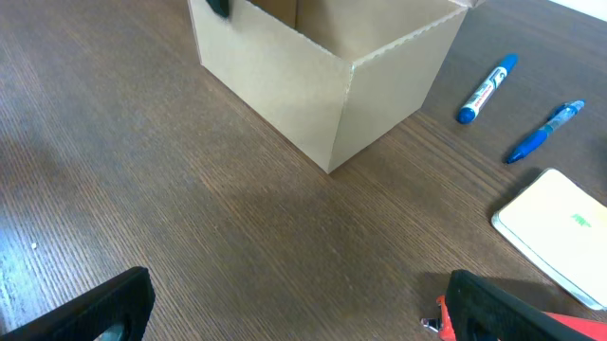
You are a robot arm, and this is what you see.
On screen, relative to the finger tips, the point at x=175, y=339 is lower.
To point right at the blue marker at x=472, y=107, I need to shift 0.162 m right and 0.004 m up.
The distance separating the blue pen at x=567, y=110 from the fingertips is 0.353 m.
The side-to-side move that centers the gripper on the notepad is 0.183 m right.
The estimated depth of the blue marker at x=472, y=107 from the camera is 0.291 m.
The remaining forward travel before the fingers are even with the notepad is 0.117 m.
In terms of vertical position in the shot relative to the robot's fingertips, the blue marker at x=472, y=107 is further up.
